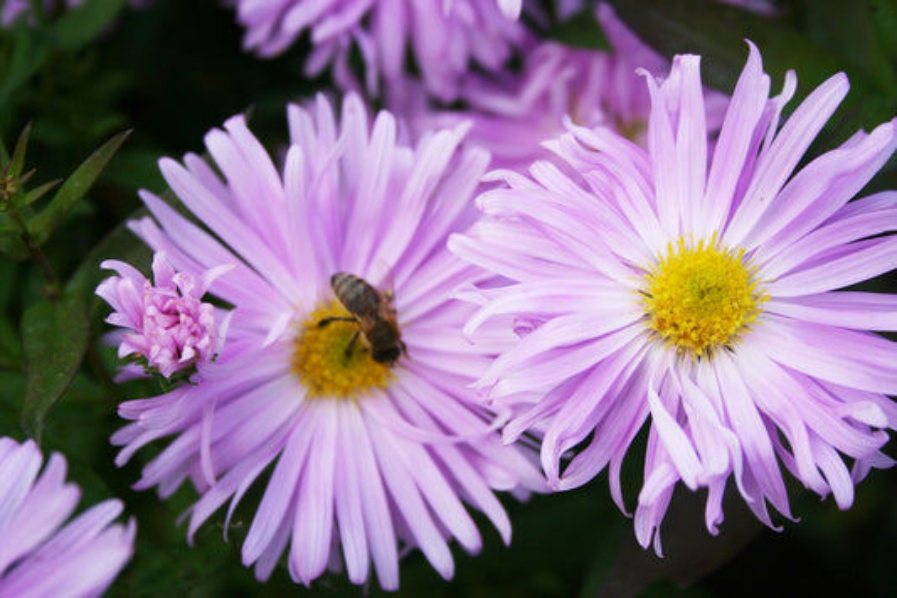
The additional distance from the camera to the honeybee at (369, 317), beyond the pink flower cluster at (164, 315), is 1.2 inches.
Measured from the camera, the green leaf at (51, 356) is 7.6 inches away.
Given the yellow disc floret at (700, 297) and the point at (2, 22), the farther one from the lens is the point at (2, 22).
